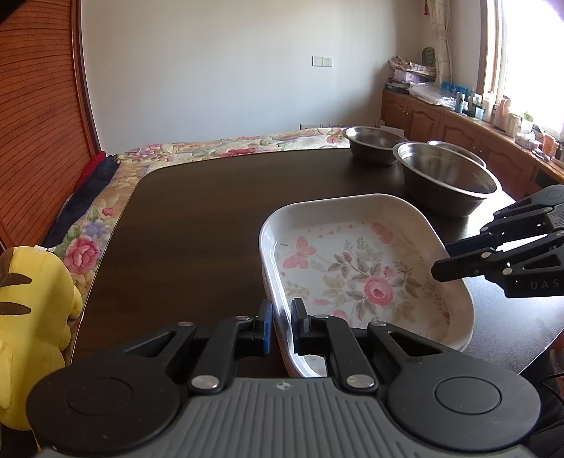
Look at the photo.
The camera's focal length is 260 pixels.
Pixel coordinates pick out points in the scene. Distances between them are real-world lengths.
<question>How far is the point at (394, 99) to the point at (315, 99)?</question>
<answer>Close to 2.3 ft.</answer>
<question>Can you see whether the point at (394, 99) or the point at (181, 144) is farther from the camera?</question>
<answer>The point at (394, 99) is deeper.</answer>
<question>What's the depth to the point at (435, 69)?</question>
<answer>Close to 5.2 ft.</answer>
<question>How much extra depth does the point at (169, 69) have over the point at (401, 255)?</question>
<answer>Around 4.4 ft deeper.</answer>
